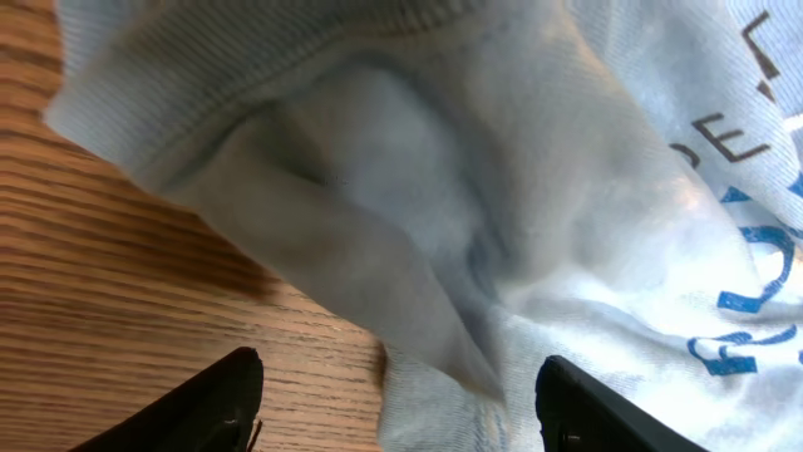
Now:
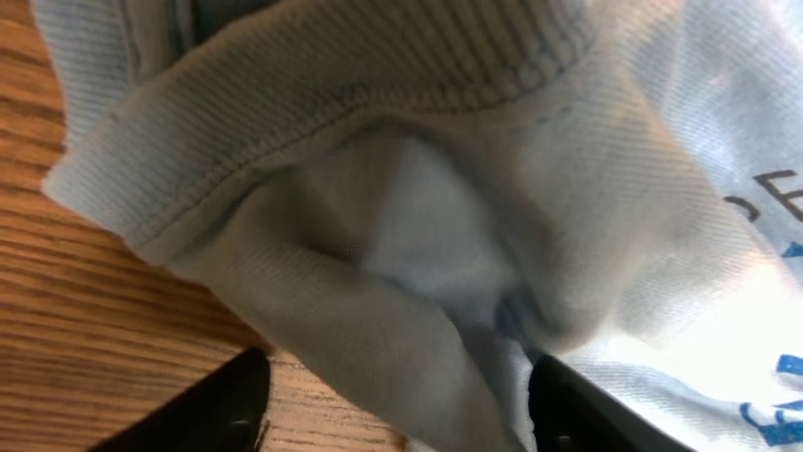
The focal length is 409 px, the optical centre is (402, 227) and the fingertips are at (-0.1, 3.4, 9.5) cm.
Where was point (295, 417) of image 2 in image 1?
[281, 357]
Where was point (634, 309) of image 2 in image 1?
[586, 240]
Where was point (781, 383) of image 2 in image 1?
[720, 317]
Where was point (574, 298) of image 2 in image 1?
[528, 221]
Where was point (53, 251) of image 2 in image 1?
[49, 196]
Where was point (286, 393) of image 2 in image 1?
[272, 334]
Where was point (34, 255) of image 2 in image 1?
[30, 199]
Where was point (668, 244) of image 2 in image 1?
[607, 169]
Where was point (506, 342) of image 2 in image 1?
[476, 279]
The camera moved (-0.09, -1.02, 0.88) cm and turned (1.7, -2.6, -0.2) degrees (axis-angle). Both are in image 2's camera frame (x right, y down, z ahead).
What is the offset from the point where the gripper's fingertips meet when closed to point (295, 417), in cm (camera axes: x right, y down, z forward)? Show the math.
Match in image 1: (281, 357)
Lens distortion: small
Corrected for the turn = (281, 357) rotated by (-1.7, 2.6, 0.2) degrees = (299, 368)
Shift in y = 368 − 417 = -49 px
Pixels from centre = 368 − 227 = 141 px
Depth = (focal length × move down − pixels from centre × move ahead) / shift = (409 × (-1.02) − 141 × 0.88) / (-49) = (-417.18 − 124.08) / (-49) = -541.26 / (-49) = 11.0 cm
Right of the camera = (x − centre x) × depth / focal length = (295 − 402) × 11.0 / 409 = -2.9 cm
Down from the camera = (y − centre y) × depth / focal length = (417 − 227) × 11.0 / 409 = 5.1 cm
From the fingertips = (right, down, depth) − fingertips = (-2.9, 5.1, 11.0) − (-0.1, 3.4, 9.5) = (-2.8, 1.7, 1.5) cm
Between the fingers? no
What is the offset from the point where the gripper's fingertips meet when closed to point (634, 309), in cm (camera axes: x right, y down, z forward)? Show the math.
Match in image 1: (586, 240)
Lens distortion: small
Corrected for the turn = (586, 240) rotated by (-1.7, 2.6, 0.2) degrees = (609, 253)
Shift in y = 253 − 309 = -56 px
Pixels from centre = 253 − 227 = 26 px
Depth = (focal length × move down − pixels from centre × move ahead) / shift = (409 × (-1.02) − 26 × 0.88) / (-56) = (-417.18 − 22.88) / (-56) = -440.06 / (-56) = 7.9 cm
Right of the camera = (x − centre x) × depth / focal length = (634 − 402) × 7.9 / 409 = 4.5 cm
Down from the camera = (y − centre y) × depth / focal length = (309 − 227) × 7.9 / 409 = 1.6 cm
From the fingertips = (right, down, depth) − fingertips = (4.5, 1.6, 7.9) − (-0.1, 3.4, 9.5) = (4.6, -1.8, -1.6) cm
Between the fingers? no
